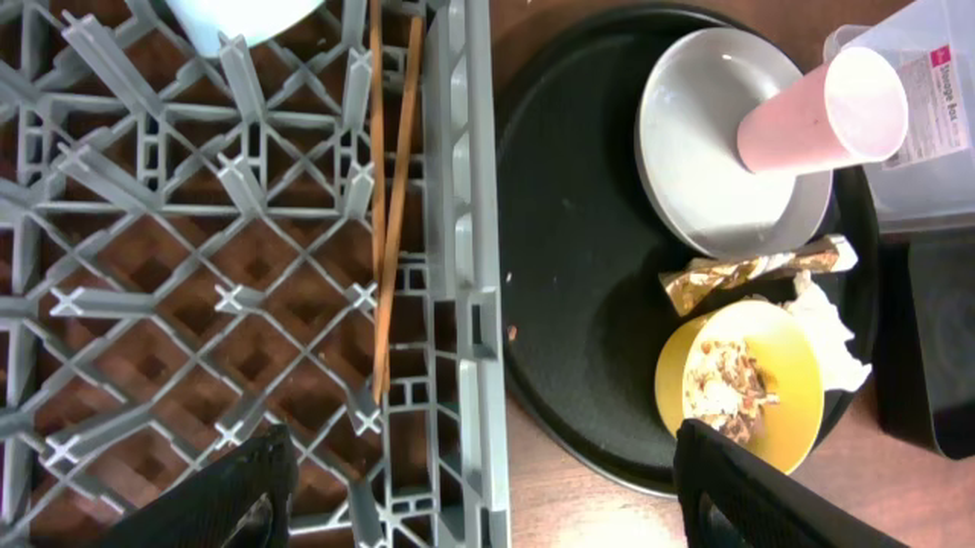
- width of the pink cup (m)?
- Something like 0.066 metres.
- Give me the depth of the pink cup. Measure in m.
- It's about 0.308 metres away.
